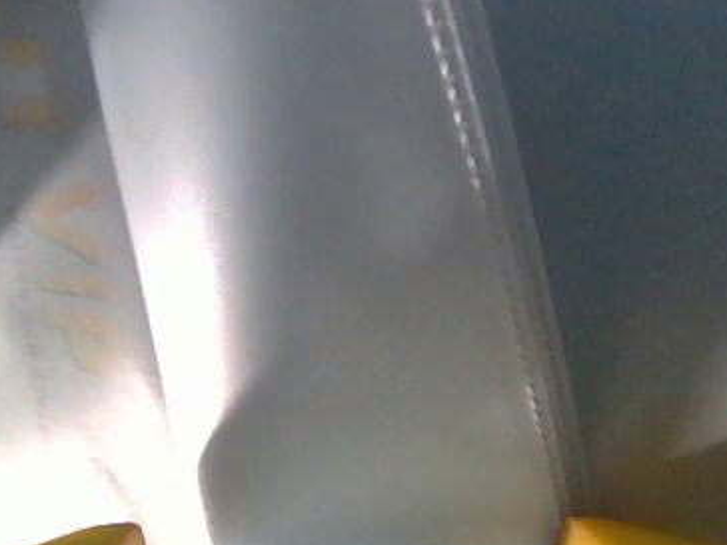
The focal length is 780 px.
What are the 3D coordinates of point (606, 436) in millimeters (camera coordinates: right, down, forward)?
(28, 19, 89)

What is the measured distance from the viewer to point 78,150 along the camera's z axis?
0.343 feet

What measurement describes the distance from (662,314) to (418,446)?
30mm

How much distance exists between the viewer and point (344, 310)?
84 millimetres

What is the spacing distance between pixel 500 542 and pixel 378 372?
25mm

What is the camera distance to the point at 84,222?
0.108 metres

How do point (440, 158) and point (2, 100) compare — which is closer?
point (440, 158)

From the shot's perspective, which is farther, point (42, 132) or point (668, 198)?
point (42, 132)

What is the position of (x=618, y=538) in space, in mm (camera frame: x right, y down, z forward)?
(27, 28, 83)

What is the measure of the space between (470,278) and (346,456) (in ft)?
0.083

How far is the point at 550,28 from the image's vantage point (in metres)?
0.079

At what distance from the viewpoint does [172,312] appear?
93 mm

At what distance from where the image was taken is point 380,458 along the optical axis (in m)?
0.088

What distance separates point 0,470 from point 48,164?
2.25 inches

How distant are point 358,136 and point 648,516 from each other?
5.5cm

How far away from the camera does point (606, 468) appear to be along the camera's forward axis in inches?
3.55

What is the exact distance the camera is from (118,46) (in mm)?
86

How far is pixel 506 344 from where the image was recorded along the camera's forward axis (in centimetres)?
8.3

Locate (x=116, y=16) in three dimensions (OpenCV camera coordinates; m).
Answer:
(-0.027, -0.028, 0.085)

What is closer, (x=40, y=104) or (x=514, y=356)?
(x=514, y=356)
